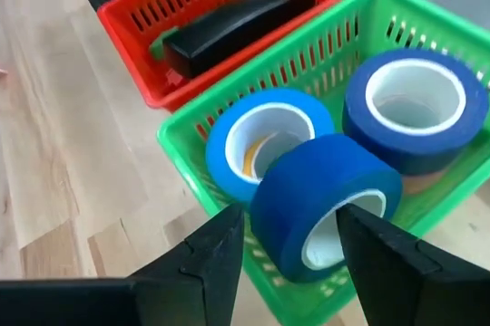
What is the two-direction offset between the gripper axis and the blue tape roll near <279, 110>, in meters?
left: 0.005 m, then up: 0.029 m

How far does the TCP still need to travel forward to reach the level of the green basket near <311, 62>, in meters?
0.092 m

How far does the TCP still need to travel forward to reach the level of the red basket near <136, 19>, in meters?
0.141 m

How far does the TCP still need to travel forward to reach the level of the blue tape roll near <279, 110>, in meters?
0.049 m

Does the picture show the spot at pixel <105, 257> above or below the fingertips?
below

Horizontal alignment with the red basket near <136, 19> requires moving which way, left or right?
left

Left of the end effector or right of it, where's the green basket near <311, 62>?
right

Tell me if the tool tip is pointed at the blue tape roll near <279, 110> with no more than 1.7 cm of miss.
no

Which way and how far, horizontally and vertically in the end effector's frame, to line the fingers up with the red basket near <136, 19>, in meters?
left: 0.107 m, then up: 0.079 m

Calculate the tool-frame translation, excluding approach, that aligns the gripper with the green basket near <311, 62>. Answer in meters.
right: 0.016 m, then up: 0.050 m

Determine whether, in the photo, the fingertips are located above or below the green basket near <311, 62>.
below

